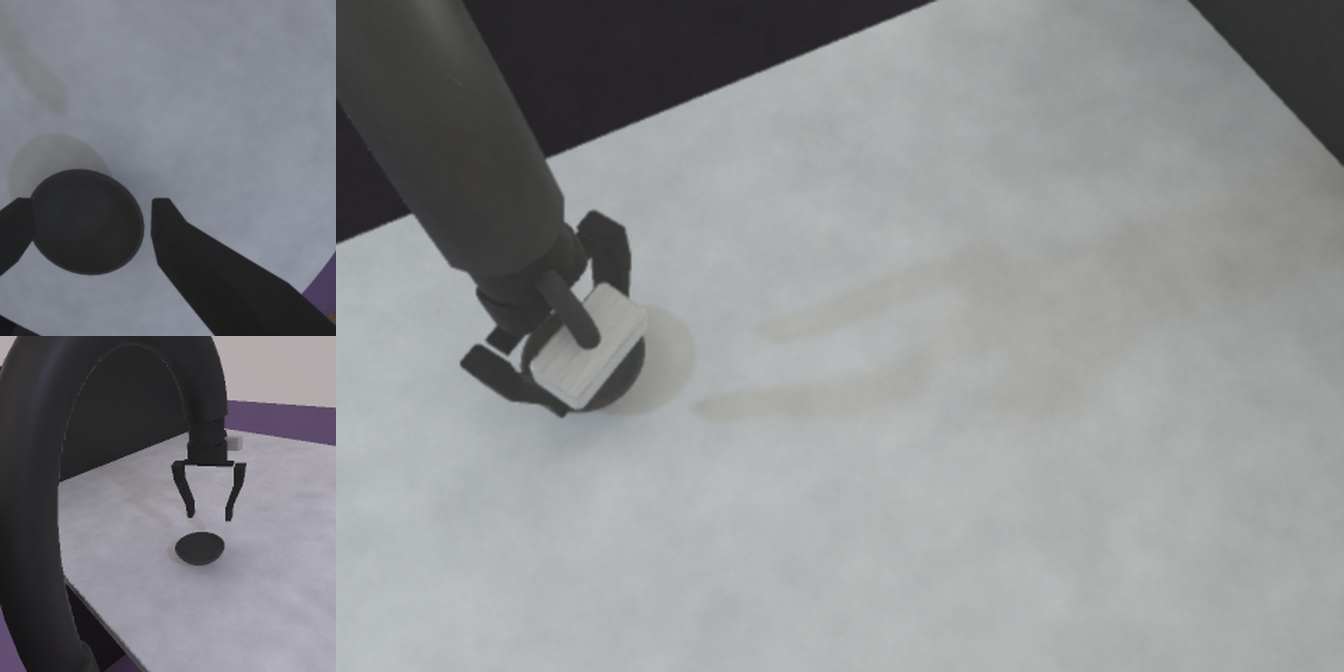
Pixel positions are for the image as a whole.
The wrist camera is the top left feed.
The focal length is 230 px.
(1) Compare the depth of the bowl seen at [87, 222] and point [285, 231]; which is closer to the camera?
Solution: bowl seen at [87, 222]
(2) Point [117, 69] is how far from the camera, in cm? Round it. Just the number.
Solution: 16
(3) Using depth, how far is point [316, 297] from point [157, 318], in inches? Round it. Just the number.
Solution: 92
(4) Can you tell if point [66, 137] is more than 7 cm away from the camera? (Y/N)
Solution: Y
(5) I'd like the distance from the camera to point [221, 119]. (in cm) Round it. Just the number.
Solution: 19
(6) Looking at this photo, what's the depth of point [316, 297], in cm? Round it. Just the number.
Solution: 171
